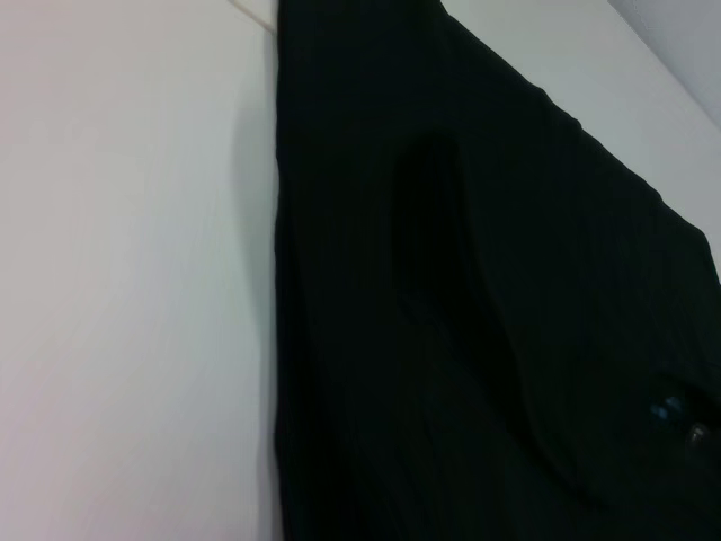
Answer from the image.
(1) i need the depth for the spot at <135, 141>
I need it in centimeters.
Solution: 21.8 cm
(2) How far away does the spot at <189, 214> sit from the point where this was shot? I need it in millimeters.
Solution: 220 mm
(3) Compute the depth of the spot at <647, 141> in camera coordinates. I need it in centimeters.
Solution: 67.8 cm
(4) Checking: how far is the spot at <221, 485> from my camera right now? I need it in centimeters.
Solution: 18.3 cm
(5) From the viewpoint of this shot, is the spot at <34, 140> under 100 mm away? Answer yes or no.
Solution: No
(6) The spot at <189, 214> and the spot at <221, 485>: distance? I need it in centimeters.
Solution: 8.5 cm
